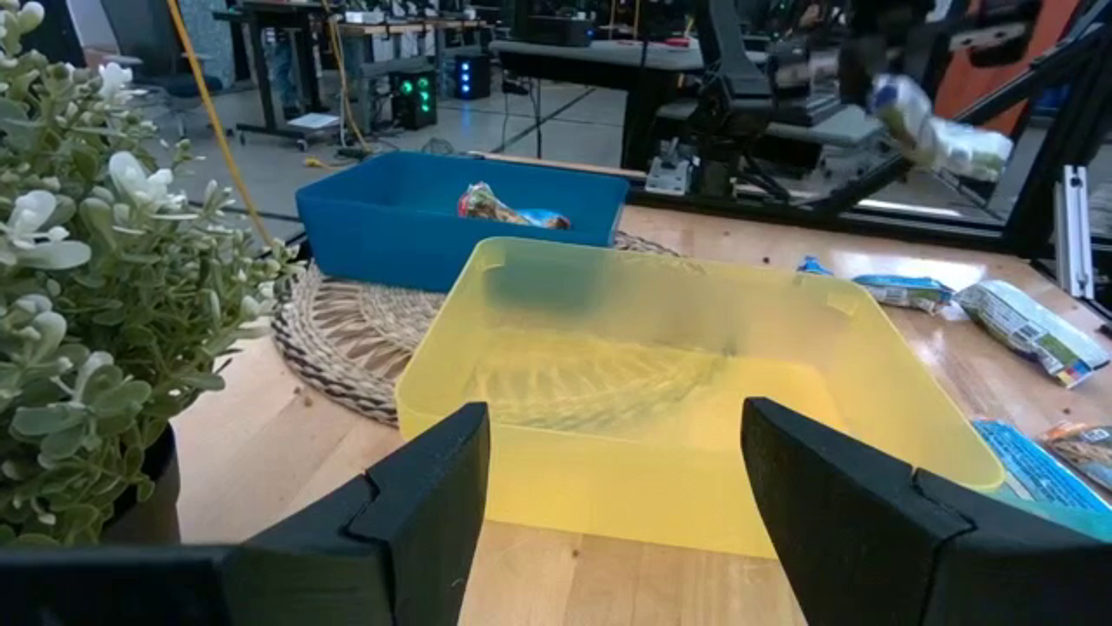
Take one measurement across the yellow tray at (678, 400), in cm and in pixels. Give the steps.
True span: about 25.6 cm
Edges: (404, 370), (980, 438)
Span in the image = sqrt((980 - 404)^2 + (438 - 370)^2) = 580 px
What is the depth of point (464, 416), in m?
0.097
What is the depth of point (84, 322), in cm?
13.3
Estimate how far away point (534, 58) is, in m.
1.236
